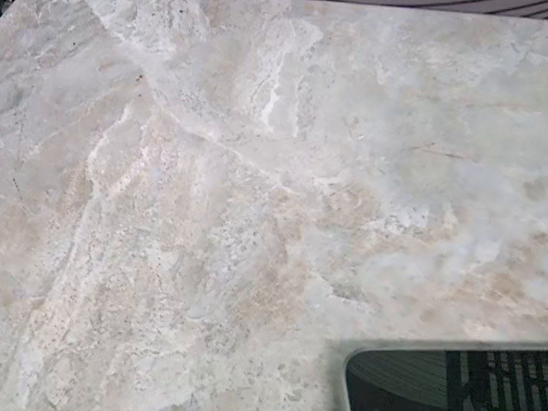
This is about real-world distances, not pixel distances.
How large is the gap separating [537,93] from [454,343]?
176 mm

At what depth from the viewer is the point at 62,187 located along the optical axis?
250 millimetres

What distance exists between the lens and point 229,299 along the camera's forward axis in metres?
0.21

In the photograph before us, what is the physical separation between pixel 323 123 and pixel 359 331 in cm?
12.6

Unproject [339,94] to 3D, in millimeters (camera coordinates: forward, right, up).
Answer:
(317, 34, 56)

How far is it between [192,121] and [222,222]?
75mm

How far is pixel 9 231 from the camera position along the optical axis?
0.743 ft

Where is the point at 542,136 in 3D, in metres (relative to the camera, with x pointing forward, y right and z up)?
(0.301, 0.136, 0.029)

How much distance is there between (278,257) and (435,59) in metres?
0.18

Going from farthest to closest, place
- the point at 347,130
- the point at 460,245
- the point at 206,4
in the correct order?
the point at 206,4 → the point at 347,130 → the point at 460,245

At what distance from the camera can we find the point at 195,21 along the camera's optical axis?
0.36m

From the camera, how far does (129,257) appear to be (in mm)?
222

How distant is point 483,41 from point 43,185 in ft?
0.92

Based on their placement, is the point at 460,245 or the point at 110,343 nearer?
the point at 110,343

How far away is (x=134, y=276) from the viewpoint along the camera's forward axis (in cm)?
21.5

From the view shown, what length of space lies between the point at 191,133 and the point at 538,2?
275 mm

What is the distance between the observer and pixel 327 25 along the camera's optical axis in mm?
368

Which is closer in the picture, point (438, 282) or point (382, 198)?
point (438, 282)

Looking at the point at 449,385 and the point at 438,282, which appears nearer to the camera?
the point at 449,385

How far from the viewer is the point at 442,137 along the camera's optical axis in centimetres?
29.5

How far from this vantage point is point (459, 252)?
240 mm

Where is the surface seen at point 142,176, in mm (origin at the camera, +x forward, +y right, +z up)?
(259, -69, 13)

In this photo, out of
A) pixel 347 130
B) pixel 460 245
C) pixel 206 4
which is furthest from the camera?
pixel 206 4
